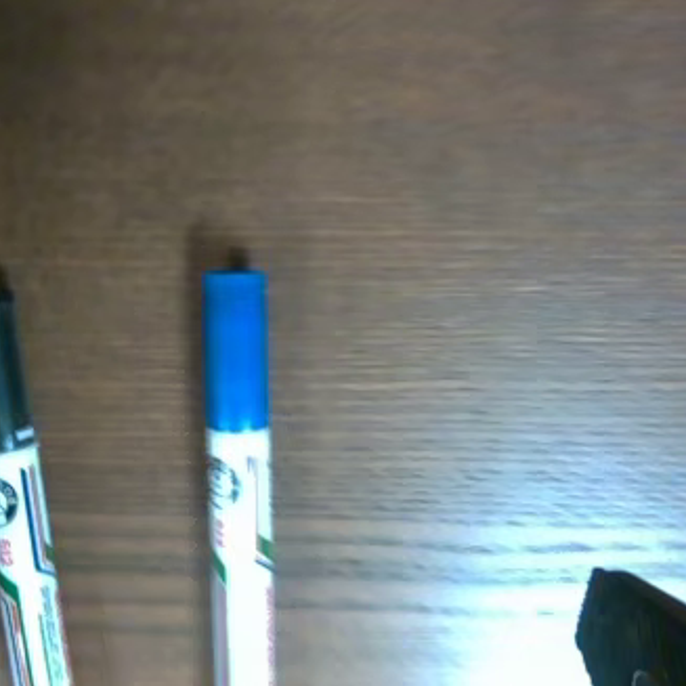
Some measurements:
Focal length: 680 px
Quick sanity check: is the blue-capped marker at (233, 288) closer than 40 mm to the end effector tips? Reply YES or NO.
NO
